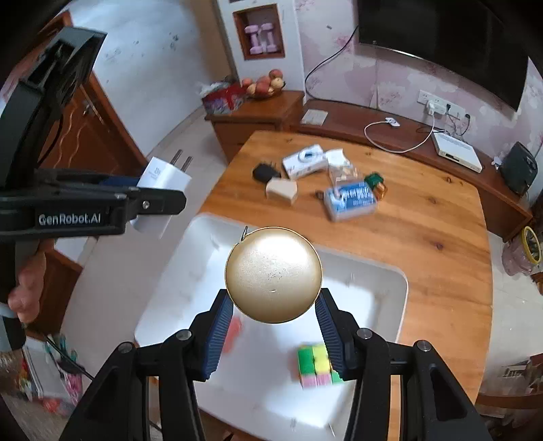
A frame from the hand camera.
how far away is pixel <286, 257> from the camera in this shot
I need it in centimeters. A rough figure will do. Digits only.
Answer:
10
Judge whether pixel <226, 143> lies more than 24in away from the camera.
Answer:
yes
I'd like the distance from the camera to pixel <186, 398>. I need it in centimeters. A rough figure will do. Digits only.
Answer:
4
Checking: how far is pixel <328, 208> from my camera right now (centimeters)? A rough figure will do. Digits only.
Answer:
36
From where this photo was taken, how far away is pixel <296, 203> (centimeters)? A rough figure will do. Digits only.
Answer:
39
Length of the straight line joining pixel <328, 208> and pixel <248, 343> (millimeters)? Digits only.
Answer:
258
